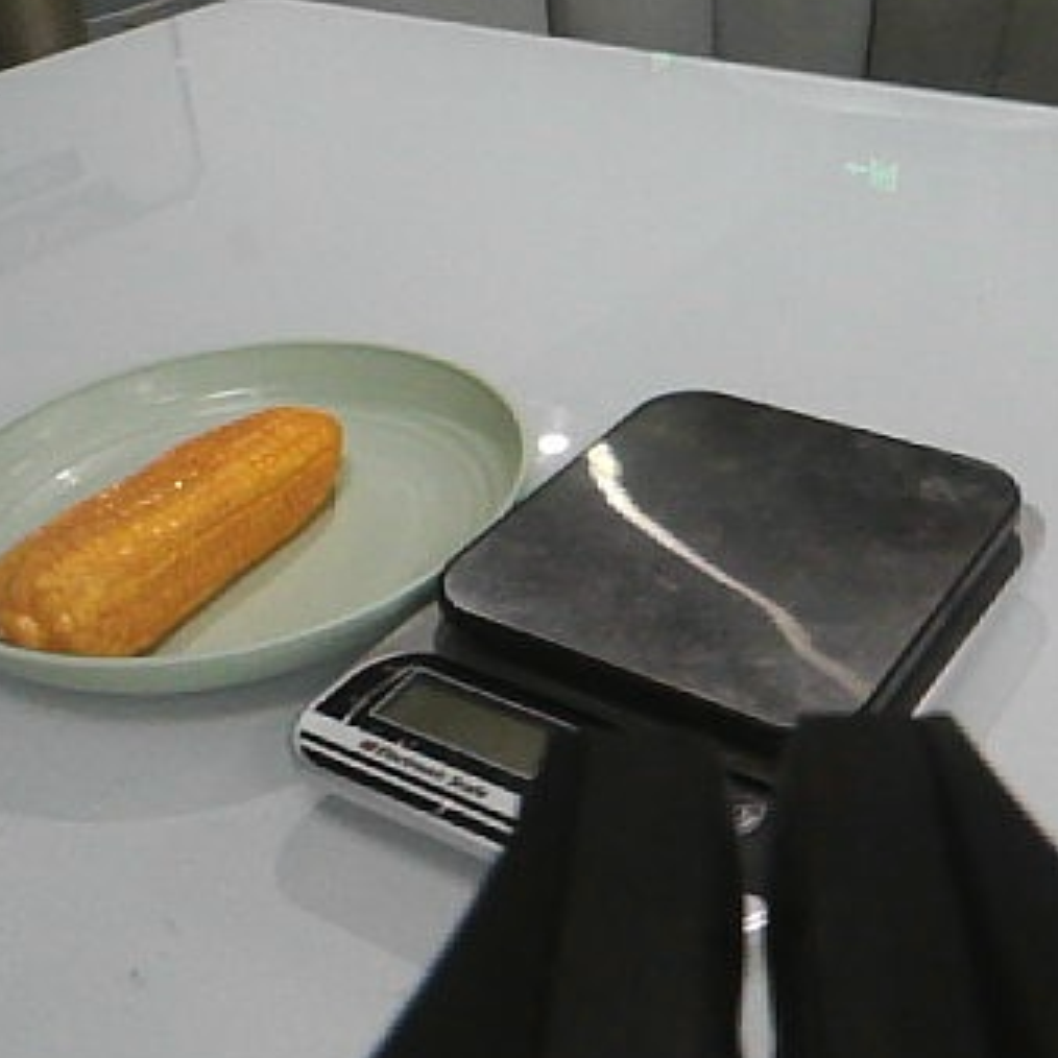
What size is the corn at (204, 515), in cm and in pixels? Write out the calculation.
Real span ≈ 12.8 cm
Endpoints: (12, 643), (340, 425)
Span in the image = √((340 - 12)² + (643 - 425)²) = 394 px
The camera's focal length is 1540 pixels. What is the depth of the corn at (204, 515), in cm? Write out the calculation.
Depth = focal length · real span / span in the image = 1540 · 12.8 / 394 = 50.0 cm
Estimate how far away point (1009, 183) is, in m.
0.82
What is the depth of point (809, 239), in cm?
75.4
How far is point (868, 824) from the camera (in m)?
0.10
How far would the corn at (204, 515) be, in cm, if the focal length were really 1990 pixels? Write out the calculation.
Depth = focal length · real span / span in the image = 1990 · 12.8 / 394 = 64.6 cm
